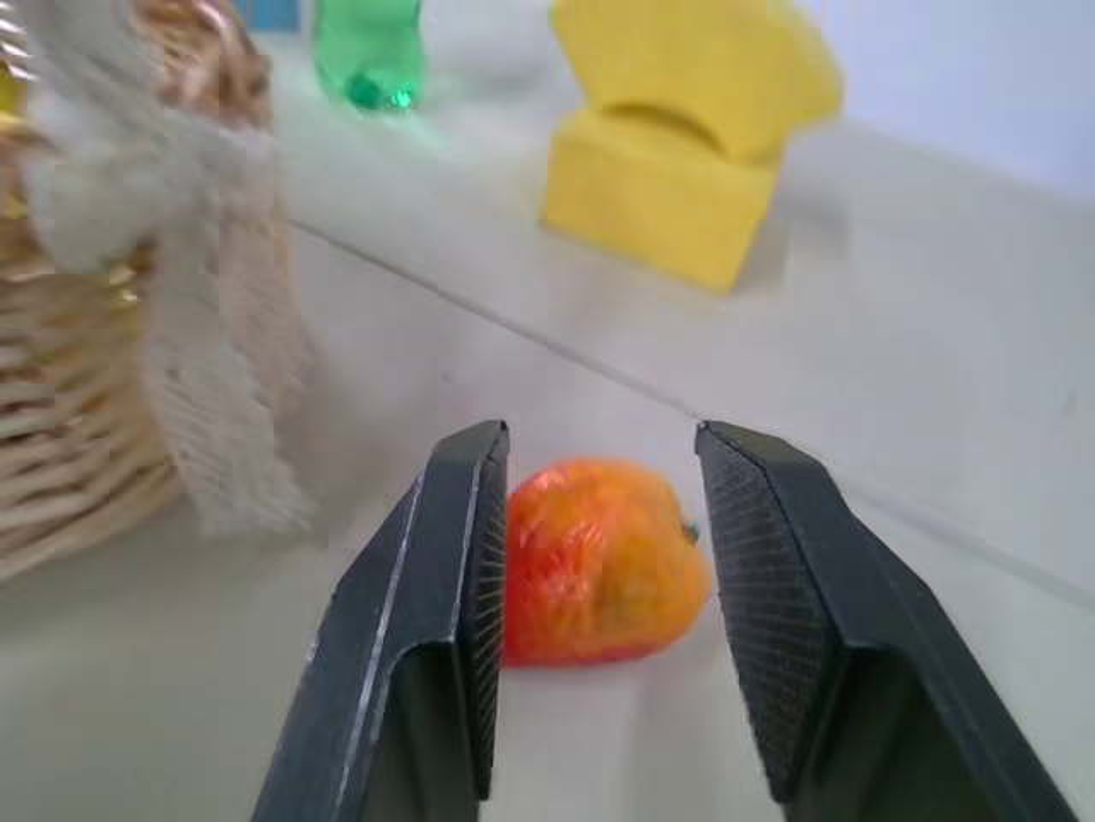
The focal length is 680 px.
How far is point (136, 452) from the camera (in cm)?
14.5
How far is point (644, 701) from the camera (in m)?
0.164
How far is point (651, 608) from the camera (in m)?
0.150
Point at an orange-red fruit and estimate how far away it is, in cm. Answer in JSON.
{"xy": [599, 557], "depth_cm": 14.7}
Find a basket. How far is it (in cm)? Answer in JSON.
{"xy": [77, 470], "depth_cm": 14.0}
